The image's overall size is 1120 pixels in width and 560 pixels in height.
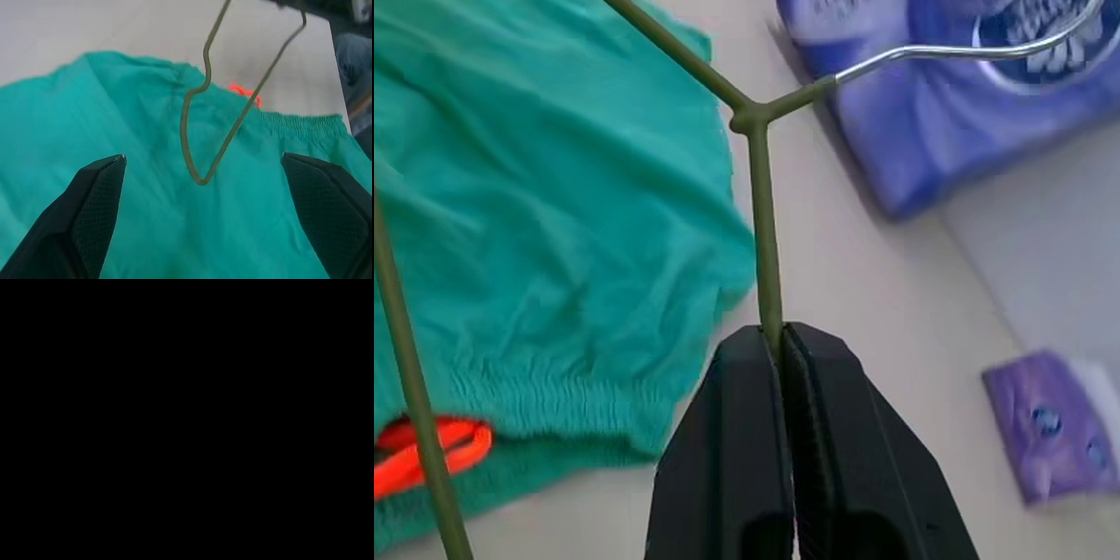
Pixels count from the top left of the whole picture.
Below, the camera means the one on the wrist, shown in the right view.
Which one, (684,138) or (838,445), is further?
(684,138)

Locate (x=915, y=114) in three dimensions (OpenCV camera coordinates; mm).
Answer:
(146, -145, 498)

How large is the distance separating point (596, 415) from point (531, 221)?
0.081 meters

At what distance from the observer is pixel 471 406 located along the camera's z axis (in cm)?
16.0

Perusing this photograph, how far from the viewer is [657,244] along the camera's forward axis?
26.6 centimetres

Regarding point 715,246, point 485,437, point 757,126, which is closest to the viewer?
point 757,126

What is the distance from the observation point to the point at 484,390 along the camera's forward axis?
0.168m

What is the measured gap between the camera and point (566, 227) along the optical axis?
0.231 metres

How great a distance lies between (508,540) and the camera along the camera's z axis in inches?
6.64

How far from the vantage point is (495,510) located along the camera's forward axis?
170mm

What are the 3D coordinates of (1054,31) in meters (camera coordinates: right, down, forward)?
(0.258, -0.209, 0.484)

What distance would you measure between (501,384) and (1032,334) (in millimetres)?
629

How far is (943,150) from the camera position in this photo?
49.0cm

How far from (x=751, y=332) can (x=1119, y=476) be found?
1.749ft

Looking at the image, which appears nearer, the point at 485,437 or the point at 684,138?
the point at 485,437

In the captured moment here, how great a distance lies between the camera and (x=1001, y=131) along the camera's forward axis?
48.4 cm

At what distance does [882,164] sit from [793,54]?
6.14 inches

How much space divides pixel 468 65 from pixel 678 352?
148mm

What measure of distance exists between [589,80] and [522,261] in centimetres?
13.2

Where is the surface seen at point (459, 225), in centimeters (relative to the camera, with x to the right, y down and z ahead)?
(-9.9, -1.9, 18.7)

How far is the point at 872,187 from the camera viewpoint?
51.6 centimetres

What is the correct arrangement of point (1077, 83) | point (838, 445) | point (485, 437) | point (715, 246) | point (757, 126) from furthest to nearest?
point (1077, 83) → point (715, 246) → point (485, 437) → point (757, 126) → point (838, 445)

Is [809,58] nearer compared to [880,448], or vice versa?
[880,448]
